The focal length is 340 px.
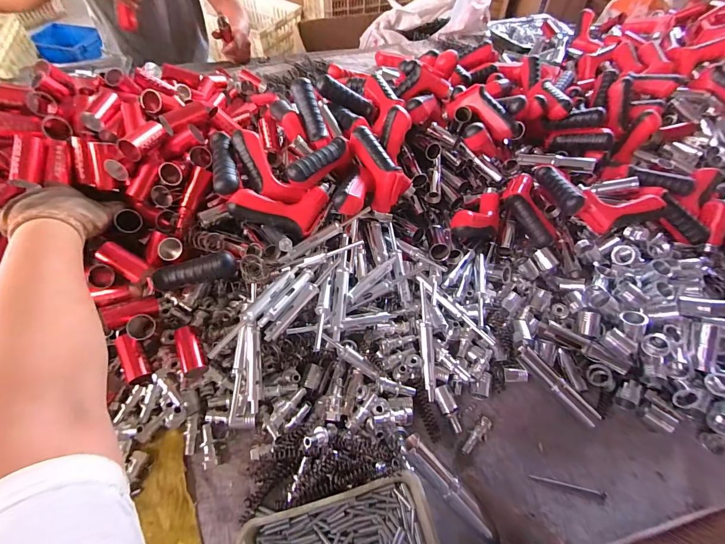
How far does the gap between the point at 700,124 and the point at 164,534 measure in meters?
1.202

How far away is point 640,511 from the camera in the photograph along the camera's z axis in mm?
406

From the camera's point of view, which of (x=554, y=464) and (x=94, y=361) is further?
(x=554, y=464)

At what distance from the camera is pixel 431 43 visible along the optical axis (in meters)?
1.037

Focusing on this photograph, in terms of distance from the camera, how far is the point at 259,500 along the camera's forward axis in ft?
1.311

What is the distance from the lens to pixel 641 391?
0.469 meters

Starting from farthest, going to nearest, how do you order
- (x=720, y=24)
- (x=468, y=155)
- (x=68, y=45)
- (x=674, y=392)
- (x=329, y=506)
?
(x=68, y=45), (x=720, y=24), (x=468, y=155), (x=674, y=392), (x=329, y=506)

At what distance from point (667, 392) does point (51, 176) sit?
0.869 meters

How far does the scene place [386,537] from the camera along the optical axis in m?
0.384

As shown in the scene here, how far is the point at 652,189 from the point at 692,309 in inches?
8.42

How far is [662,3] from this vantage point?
187.3cm

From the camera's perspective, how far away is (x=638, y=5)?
193.9cm

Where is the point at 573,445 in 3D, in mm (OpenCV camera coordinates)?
(275, 227, 447)

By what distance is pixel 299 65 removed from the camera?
93.5 centimetres

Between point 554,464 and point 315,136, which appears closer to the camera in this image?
point 554,464

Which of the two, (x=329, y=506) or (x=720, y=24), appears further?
(x=720, y=24)

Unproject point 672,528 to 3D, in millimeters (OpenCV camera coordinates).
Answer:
(361, 300, 399)

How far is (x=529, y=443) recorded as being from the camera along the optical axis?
447 mm

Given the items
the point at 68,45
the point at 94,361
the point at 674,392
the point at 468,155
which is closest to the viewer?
the point at 94,361

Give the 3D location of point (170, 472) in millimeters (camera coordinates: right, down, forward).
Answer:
(-234, 245, 419)

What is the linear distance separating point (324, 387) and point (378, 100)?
1.653 ft

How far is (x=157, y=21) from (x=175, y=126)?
85.0 centimetres

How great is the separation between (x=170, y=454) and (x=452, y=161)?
0.645m
